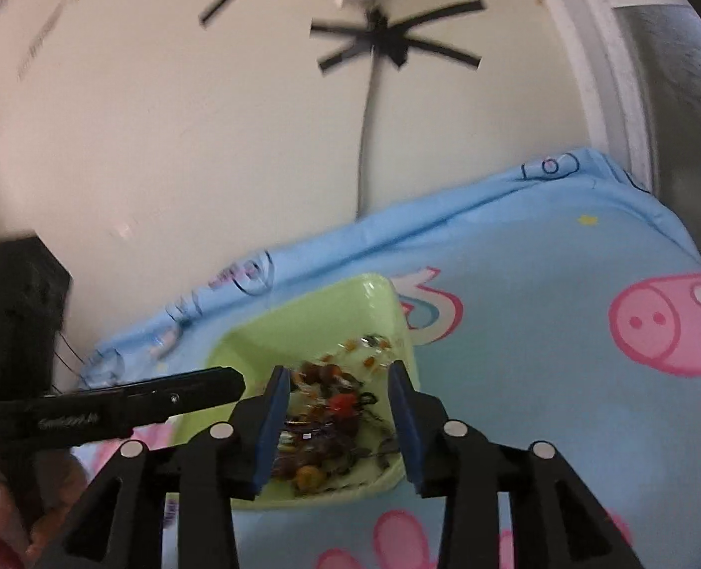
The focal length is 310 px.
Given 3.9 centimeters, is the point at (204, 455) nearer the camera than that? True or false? false
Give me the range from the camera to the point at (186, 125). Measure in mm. 342 millimeters
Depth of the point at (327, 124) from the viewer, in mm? 346 millimeters
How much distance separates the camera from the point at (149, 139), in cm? 34.9 centimeters
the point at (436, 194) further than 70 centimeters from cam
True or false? false
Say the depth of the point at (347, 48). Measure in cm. 28.9 centimeters
